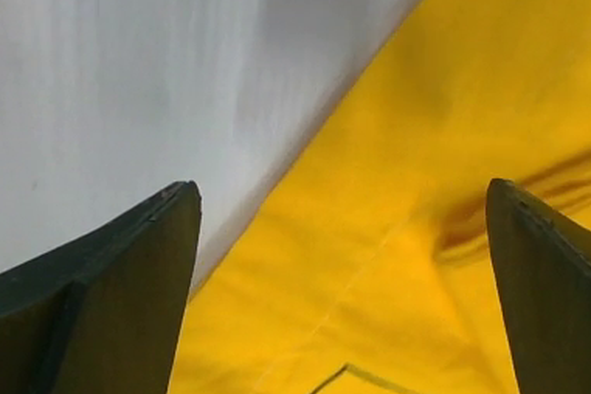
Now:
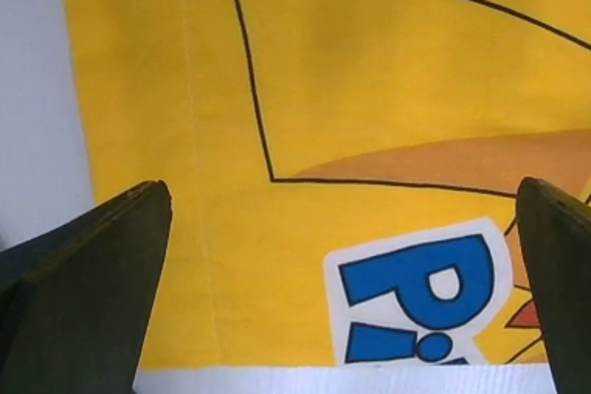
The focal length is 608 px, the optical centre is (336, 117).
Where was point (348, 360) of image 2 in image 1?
out of view
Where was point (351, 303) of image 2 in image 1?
out of view
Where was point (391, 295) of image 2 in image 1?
out of view
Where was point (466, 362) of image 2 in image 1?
out of view
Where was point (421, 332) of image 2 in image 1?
out of view
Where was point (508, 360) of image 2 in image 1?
out of view
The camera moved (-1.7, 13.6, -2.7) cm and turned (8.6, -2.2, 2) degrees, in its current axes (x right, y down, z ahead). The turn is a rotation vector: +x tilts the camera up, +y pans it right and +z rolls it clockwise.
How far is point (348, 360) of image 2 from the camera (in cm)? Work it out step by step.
Match in image 1: out of view, so can't triangulate
Depth ≈ 28.6 cm
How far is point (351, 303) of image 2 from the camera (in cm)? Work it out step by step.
Match in image 1: out of view, so can't triangulate
Depth ≈ 27.3 cm
